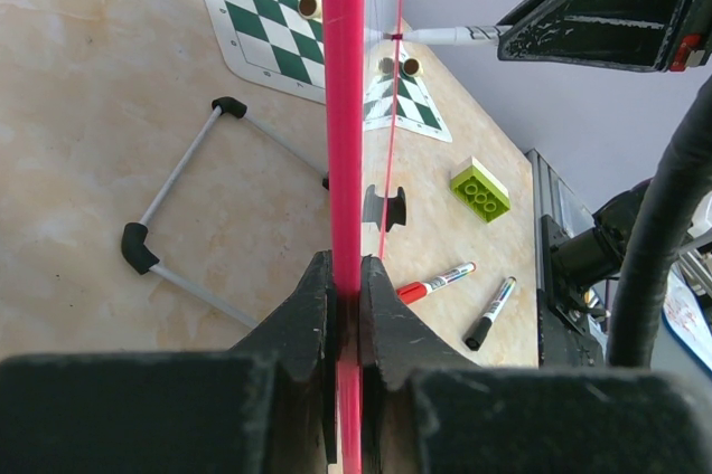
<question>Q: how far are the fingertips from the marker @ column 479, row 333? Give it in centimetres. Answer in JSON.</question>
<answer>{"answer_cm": 28.9}</answer>
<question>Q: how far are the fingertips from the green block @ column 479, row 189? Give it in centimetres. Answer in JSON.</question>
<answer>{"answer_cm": 41.4}</answer>
